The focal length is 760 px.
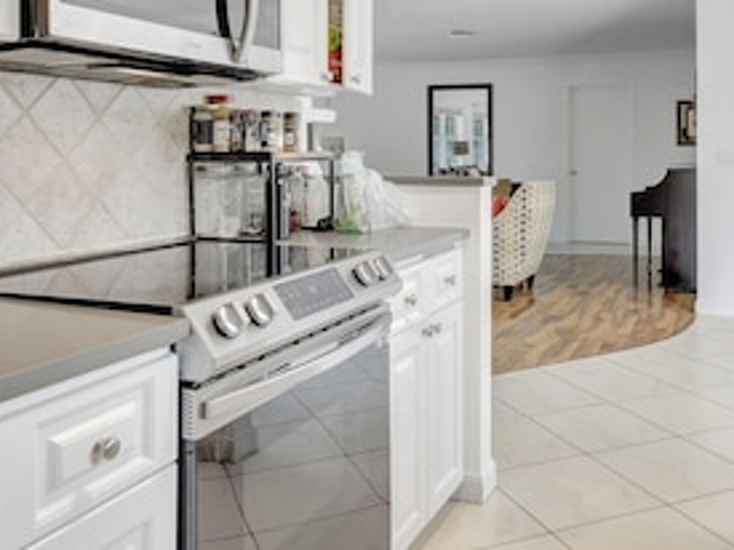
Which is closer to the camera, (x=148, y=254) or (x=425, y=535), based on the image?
(x=148, y=254)

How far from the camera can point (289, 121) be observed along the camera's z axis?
2560 millimetres

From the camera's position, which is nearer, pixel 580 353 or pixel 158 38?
pixel 158 38

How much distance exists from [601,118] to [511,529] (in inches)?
269

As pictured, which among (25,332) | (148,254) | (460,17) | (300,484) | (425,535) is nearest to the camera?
(25,332)

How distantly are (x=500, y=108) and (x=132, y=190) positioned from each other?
728cm

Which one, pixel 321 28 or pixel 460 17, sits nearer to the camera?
pixel 321 28

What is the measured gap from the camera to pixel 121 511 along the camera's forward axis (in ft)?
3.82

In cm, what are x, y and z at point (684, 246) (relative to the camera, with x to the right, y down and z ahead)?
(252, -23, 589)

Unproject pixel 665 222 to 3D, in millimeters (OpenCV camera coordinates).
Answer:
(2437, -434, 6029)

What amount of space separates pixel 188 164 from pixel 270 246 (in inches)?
17.3

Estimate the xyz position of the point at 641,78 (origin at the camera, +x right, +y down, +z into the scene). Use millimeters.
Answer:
(3064, -2181, 8038)

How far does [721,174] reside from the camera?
4.80 metres

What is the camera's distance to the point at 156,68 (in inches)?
70.2

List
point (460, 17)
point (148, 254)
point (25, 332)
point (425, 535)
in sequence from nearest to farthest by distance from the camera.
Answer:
point (25, 332)
point (148, 254)
point (425, 535)
point (460, 17)

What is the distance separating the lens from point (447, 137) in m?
9.18

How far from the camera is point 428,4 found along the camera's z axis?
5552 millimetres

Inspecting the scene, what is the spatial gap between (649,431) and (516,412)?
556 mm

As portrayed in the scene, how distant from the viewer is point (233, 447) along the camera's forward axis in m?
1.35

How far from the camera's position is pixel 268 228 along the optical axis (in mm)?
2088

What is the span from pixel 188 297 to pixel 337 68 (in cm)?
131

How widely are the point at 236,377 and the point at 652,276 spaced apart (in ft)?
19.2

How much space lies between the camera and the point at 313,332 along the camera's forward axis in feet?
5.08
